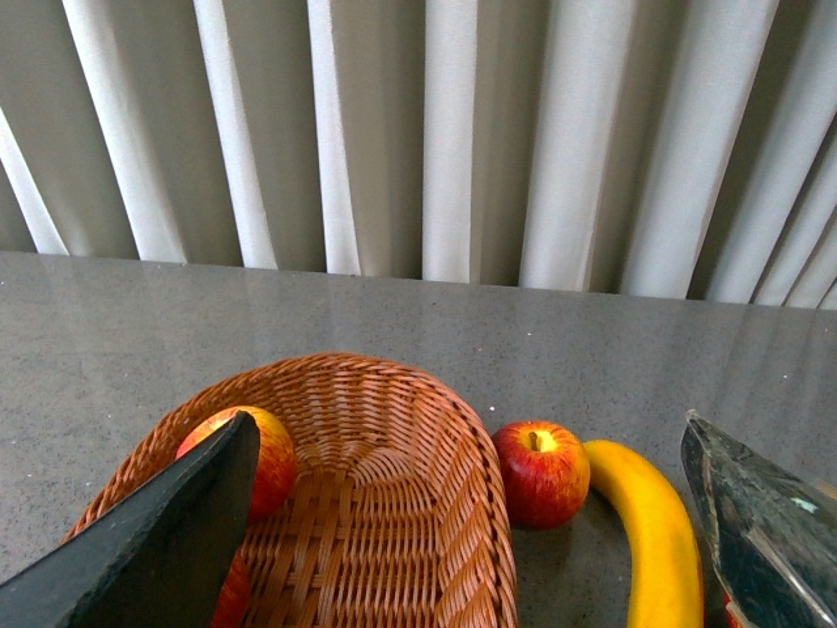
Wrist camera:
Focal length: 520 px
How big is the gap between the gripper tips and the banana located at (654, 537)? Measure in cm. -> 28.5
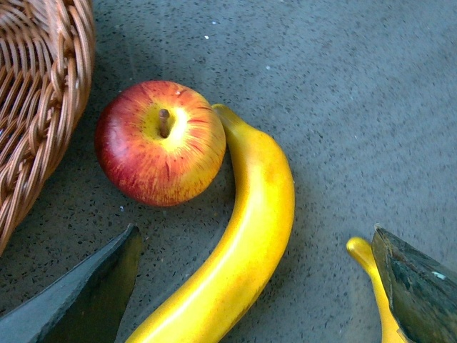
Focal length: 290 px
How big is the gap between the gripper tips and the red apple located at (161, 143)? Measure in cm. -> 7.3
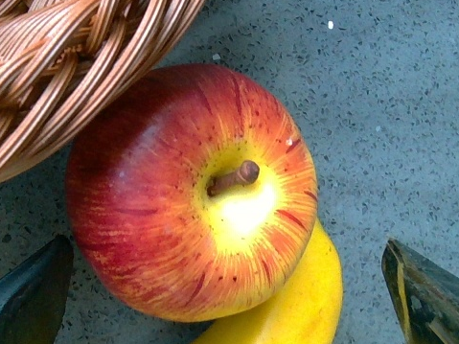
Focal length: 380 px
How big is the gap between the gripper tips and the apple located at (190, 192)? Measure in cm. -> 2.2
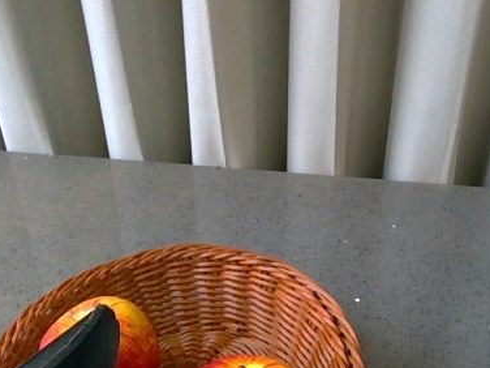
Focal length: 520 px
How big is the gap between the gripper tips and the wicker basket located at (336, 326)? Measure in cm. -> 24.3
